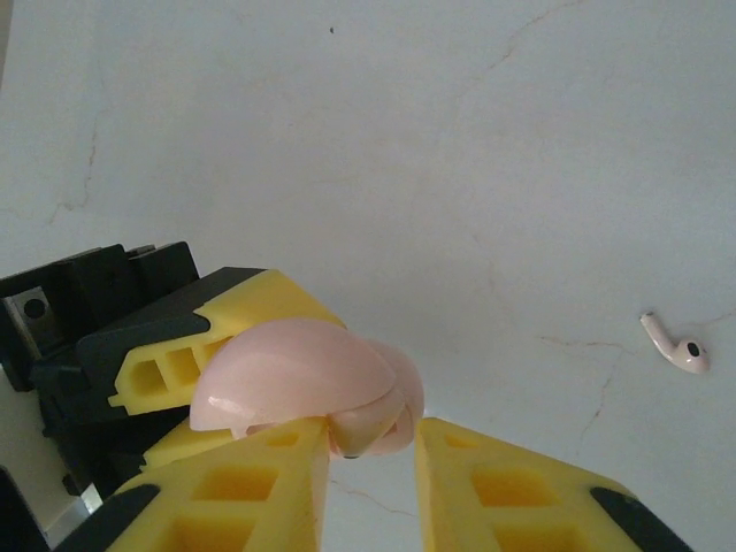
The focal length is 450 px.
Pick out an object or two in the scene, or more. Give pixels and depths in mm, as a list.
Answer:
- pale earbud [674, 350]: 202 mm

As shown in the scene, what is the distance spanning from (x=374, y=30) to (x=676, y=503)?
0.967 feet

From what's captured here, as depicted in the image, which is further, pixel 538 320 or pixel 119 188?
pixel 119 188

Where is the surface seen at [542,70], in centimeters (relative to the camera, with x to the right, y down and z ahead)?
(9.0, -10.3, 22.7)

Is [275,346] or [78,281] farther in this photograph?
[78,281]

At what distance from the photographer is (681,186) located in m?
0.199

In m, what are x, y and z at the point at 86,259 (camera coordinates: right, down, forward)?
(-0.091, -0.005, 0.146)

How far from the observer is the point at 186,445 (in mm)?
128

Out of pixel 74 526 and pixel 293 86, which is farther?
pixel 293 86

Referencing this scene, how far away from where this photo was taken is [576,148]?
0.220m

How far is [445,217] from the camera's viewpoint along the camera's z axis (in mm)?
253

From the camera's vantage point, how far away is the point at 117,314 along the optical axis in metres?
0.153

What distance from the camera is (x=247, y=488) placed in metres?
0.072

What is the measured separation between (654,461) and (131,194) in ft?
1.359

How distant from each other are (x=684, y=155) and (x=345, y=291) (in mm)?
189

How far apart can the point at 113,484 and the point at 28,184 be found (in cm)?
46.5

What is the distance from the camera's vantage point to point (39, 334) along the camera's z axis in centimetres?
13.6

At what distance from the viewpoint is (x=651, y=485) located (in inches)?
8.18
